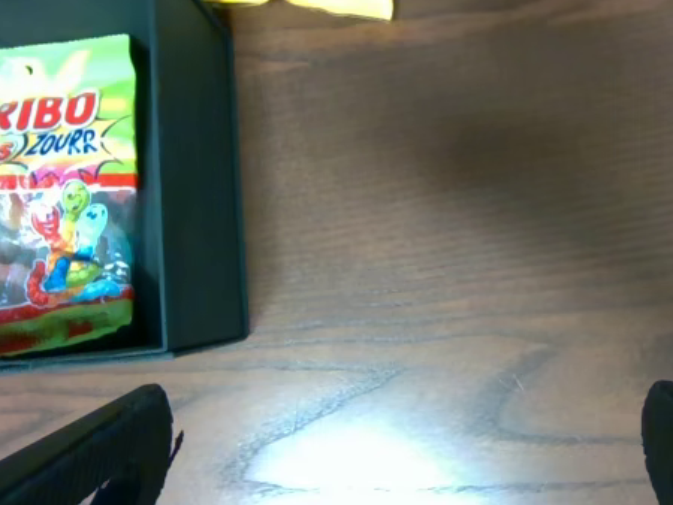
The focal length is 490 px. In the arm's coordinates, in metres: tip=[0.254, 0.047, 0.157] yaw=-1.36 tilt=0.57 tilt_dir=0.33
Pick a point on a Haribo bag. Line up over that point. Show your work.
Haribo bag: at (30, 105)
Going straight down, the gripper lands at: (424, 354)
Gap right in the picture: about -0.224 m
Gap up in the picture: about 0.138 m
Picture right, in the arm's axes = (cos(yaw), sin(yaw)) = (cos(-1.36), sin(-1.36)) = (0.209, -0.978)
Picture up, in the arm's axes = (-sin(yaw), cos(yaw)) = (0.978, 0.209)
Move = gap right * picture right + gap up * picture up = -0.224 * (0.209, -0.978) + 0.138 * (0.978, 0.209) = (0.088, 0.248) m
New position = tip + move = (0.254, 0.047) + (0.088, 0.248) = (0.342, 0.295) m
Distance to move = sqrt(0.088^2 + 0.248^2) = 0.263 m
Lined up already (within 0.02 m)? 0.263 >= 0.02, so no
